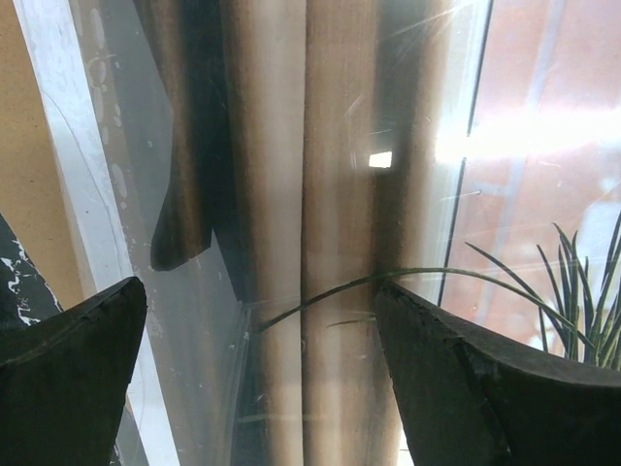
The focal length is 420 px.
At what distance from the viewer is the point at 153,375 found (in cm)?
18.2

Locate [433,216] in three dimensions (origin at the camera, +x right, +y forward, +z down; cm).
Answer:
(3.9, 14.0, -0.5)

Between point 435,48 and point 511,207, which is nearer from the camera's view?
point 435,48

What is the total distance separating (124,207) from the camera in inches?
5.65

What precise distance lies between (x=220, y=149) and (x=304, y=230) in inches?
1.53

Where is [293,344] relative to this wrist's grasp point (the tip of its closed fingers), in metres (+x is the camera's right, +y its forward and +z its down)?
(0.011, 0.021, 0.026)

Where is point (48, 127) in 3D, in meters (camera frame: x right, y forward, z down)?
(-0.087, 0.130, -0.035)

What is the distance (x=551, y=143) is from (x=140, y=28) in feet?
0.406

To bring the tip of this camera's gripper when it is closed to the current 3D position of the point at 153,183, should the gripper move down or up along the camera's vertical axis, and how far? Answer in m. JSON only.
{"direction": "up", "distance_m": 0.036}

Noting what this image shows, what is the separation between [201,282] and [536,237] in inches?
4.58

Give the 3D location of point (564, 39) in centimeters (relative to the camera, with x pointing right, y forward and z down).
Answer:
(6.5, 11.5, -5.0)

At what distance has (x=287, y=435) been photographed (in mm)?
196

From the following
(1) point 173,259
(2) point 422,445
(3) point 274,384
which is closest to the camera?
(2) point 422,445

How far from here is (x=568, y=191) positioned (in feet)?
0.443

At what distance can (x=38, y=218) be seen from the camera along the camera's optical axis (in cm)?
14.6

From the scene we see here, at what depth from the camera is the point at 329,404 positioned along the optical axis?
0.605ft

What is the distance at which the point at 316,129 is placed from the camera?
0.128 m

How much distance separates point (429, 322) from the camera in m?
0.106

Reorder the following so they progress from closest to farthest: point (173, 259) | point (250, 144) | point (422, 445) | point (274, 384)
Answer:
point (422, 445) → point (250, 144) → point (173, 259) → point (274, 384)

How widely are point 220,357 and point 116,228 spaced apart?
6.9 cm

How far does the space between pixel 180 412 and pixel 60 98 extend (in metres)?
0.147

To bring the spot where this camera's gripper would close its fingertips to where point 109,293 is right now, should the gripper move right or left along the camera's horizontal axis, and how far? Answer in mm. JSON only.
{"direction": "left", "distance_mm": 42}

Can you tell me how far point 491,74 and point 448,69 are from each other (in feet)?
0.038

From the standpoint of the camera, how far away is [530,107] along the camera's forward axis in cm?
12.4

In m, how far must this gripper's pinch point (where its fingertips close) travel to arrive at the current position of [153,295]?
0.047

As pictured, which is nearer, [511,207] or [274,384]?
[511,207]
